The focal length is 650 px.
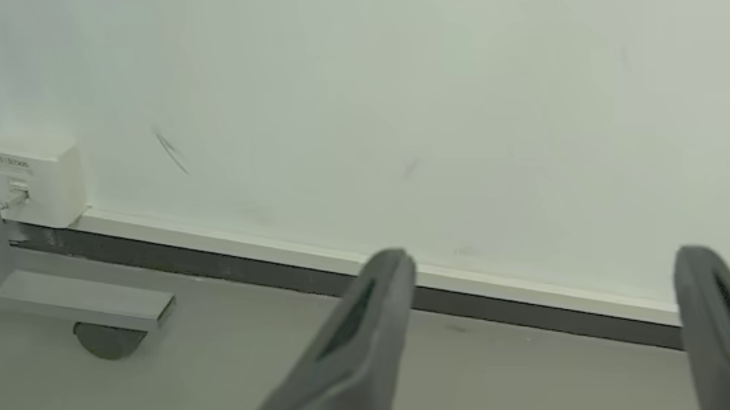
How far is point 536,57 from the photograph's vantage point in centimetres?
64.1

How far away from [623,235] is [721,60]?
23.3cm

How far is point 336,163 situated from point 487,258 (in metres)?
0.21

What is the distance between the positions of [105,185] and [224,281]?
177mm

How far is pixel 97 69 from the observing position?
0.78 meters

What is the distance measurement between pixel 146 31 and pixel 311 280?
33.5 centimetres

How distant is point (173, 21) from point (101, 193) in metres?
0.25

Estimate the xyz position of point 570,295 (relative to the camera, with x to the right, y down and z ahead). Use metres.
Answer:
(0.253, 0.113, 0.775)

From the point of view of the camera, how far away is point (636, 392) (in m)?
0.73

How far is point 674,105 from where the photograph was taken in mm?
628

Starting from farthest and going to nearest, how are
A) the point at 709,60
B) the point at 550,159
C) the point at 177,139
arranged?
the point at 177,139 → the point at 550,159 → the point at 709,60

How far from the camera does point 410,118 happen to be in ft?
2.34

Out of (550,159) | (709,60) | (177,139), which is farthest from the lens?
(177,139)

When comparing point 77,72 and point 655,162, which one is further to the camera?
point 77,72

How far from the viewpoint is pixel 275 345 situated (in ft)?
2.60

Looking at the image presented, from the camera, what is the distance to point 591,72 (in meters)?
0.64

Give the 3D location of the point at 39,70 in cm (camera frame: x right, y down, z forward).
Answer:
(-34.0, -14.4, 79.3)

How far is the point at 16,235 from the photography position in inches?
34.39

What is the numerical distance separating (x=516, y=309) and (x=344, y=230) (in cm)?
23.8

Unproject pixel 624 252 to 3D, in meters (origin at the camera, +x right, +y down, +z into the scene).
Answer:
(0.310, 0.058, 0.735)

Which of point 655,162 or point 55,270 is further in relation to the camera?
point 55,270

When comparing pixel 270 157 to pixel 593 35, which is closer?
pixel 593 35

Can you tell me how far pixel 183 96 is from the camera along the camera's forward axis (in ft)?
2.51
